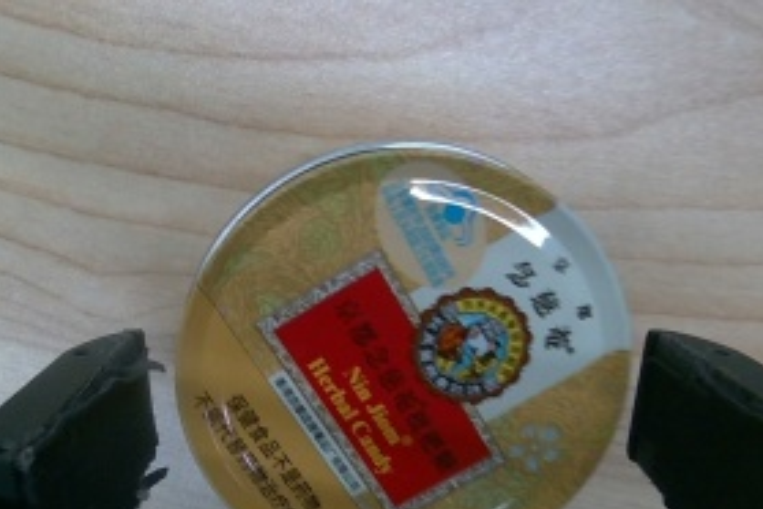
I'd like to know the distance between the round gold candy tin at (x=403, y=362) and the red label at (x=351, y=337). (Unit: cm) Roughly 0.9cm in a straight line.
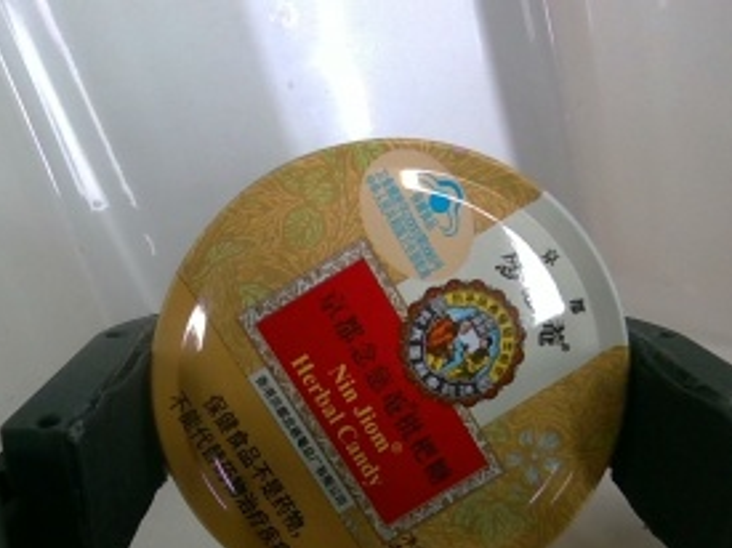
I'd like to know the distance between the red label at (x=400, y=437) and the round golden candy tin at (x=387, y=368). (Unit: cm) Roughly 1.1cm in a straight line.
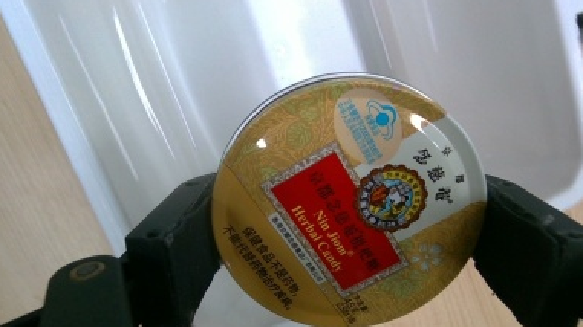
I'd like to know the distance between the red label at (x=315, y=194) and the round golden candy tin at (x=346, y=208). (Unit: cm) Roughly 0.8cm in a straight line.
